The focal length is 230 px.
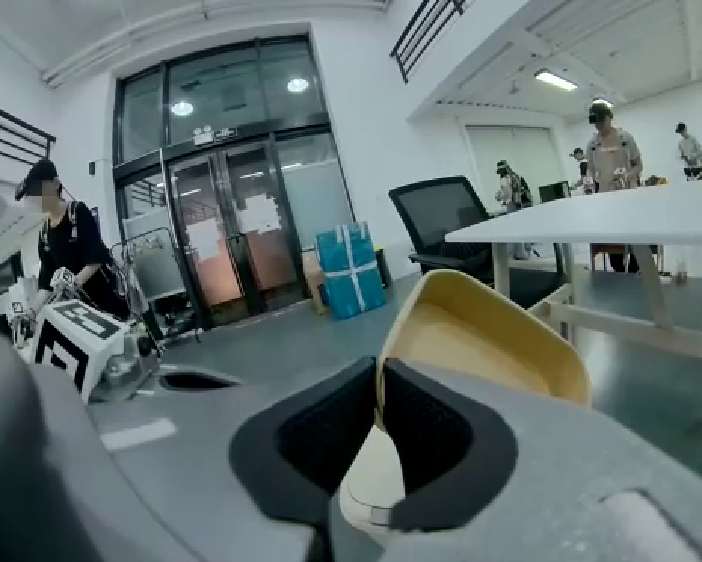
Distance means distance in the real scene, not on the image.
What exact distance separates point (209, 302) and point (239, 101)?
2992 mm

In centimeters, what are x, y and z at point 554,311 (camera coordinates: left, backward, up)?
(-60.8, -53.9, -11.5)

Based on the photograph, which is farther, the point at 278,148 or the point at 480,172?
the point at 480,172

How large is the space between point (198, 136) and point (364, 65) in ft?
8.892

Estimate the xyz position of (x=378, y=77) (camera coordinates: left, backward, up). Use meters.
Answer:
(-0.342, -2.701, 3.122)

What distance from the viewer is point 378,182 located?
301.4cm

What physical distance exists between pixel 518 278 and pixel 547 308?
31.8cm

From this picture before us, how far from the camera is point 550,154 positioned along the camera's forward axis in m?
3.702

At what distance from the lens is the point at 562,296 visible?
58.7cm

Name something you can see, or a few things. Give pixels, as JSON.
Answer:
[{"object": "container", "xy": [485, 342]}]

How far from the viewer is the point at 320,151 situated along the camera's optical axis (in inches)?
121.12

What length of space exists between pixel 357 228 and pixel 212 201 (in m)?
2.233

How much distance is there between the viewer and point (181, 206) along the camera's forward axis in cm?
279.8

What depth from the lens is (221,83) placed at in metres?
2.562

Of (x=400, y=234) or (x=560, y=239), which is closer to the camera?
(x=560, y=239)

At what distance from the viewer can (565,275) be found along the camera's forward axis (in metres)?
0.693

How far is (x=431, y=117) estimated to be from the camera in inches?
117.18

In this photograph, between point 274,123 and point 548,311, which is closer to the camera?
point 548,311
